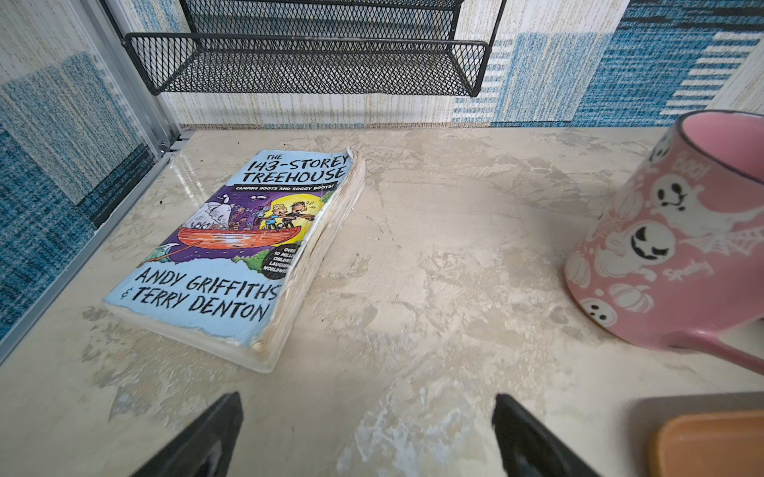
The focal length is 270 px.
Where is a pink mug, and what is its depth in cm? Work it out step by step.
Location: (664, 270)
Opposite edges: (664, 135), (664, 349)
Span in pixels = 349 - 135 = 214 px
Physical span: about 12.4 cm
Depth = focal length * physical span / span in pixels = 270 * 12.4 / 214 = 15.6 cm
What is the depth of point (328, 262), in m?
0.228
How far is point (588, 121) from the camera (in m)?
0.432
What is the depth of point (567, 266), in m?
0.215
